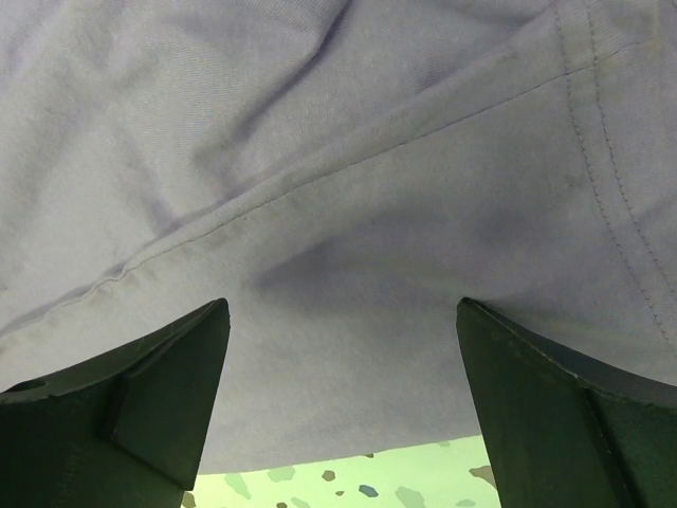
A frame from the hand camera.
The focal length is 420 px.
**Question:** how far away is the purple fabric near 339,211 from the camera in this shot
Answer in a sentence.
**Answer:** It's roughly 150 mm from the lens.

